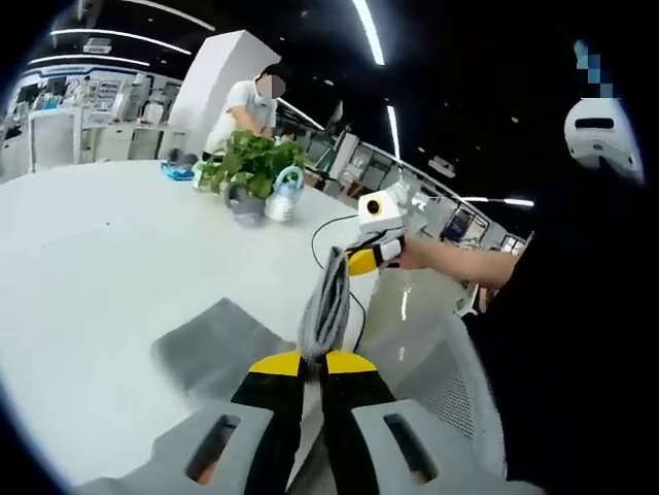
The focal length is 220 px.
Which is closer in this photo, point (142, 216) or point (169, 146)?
point (142, 216)

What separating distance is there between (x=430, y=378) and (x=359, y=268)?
0.672 feet

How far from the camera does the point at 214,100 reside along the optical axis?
238.2 cm

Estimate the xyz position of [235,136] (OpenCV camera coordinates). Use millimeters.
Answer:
(-347, -459, 742)

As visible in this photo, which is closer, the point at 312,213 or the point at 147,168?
the point at 147,168

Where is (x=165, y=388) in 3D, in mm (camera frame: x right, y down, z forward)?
(-185, 162, 169)

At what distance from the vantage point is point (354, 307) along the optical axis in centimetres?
52.3

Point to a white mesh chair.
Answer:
(443, 382)

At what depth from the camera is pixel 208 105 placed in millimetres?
2352

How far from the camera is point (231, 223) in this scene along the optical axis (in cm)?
61.6

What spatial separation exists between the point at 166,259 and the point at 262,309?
8.76 inches

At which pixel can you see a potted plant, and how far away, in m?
(247, 164), 0.680 m

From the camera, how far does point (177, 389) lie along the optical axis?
0.178 metres

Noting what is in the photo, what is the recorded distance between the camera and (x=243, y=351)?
0.282 meters

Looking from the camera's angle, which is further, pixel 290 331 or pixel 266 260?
pixel 266 260

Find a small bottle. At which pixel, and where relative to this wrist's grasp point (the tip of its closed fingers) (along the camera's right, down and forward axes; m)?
(280, 201), offset (-0.142, -0.224, 0.623)

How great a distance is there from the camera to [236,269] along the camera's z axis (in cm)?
44.3

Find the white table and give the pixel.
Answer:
(93, 259)

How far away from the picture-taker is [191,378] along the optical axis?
0.658ft

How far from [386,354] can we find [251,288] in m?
0.293

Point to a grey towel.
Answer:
[326, 304]

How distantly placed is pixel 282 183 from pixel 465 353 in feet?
2.352
